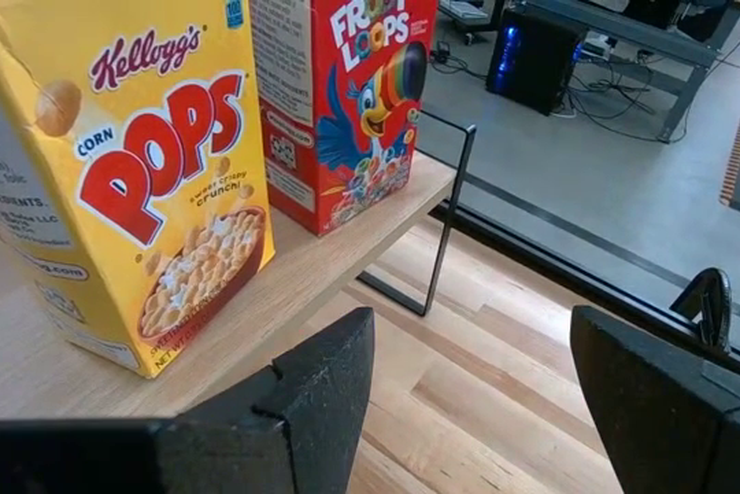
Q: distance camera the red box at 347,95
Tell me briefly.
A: 0.174 metres, roughly.
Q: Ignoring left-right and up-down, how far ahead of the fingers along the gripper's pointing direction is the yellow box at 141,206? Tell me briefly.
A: 0.019 metres in the pointing direction.
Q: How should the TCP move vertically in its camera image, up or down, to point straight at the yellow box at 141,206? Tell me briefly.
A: Up, as the camera sees it.
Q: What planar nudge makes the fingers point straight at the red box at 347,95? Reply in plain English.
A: Needs 0.046 metres left and 0.050 metres up to point at the red box at 347,95.
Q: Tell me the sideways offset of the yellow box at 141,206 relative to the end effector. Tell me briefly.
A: Estimate: 0.090 metres left.
